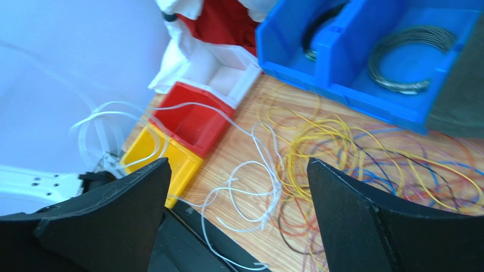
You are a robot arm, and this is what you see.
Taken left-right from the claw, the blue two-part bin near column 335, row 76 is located 15.0cm to the right.
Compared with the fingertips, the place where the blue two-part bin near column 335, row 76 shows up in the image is higher.
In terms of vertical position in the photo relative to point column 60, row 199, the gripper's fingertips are further up.
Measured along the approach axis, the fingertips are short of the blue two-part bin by 22.9cm.
